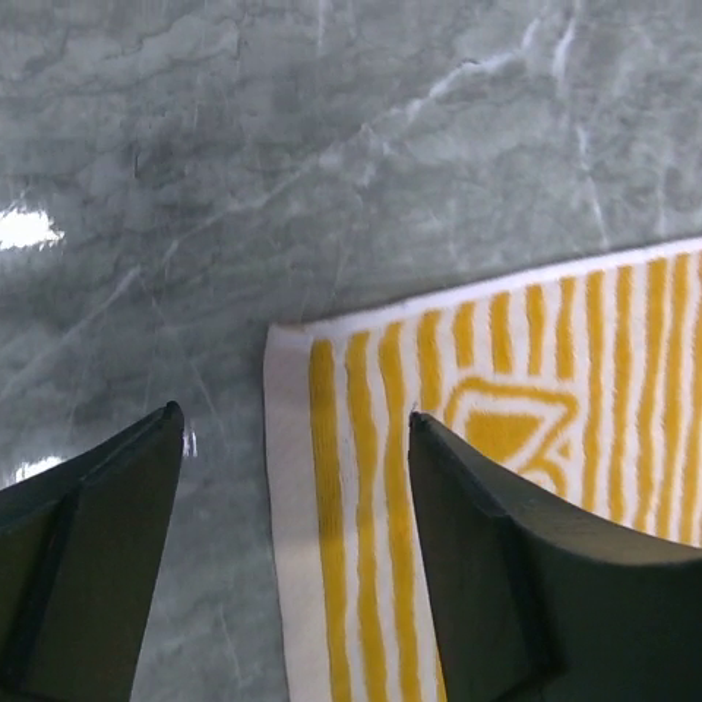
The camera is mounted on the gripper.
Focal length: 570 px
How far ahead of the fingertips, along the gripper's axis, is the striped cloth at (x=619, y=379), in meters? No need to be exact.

0.07 m.

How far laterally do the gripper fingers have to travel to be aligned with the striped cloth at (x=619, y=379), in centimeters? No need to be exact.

Right: 14 cm.

